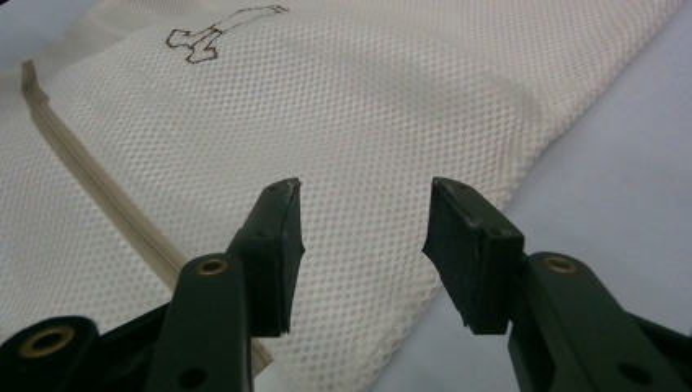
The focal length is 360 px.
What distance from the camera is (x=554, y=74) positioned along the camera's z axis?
0.202 m

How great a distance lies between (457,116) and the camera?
0.186 m

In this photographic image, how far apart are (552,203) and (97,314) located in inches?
8.57

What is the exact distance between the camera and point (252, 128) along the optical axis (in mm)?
196

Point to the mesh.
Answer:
(368, 105)

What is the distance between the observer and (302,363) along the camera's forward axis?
0.146m

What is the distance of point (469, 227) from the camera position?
7.8 cm

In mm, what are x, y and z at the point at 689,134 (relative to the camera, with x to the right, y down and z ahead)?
(164, -29, 168)

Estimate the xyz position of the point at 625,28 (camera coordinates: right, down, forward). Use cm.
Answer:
(16.5, -9.8, 20.8)

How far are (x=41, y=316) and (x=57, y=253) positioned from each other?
0.030m

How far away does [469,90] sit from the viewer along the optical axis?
188mm

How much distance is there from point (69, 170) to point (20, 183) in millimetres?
32

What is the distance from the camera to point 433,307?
5.93 inches

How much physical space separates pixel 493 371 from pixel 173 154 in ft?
0.602

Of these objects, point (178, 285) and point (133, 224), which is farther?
point (133, 224)

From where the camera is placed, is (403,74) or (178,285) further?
(403,74)

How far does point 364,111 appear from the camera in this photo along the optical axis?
0.195 m

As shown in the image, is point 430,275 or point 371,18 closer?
point 430,275
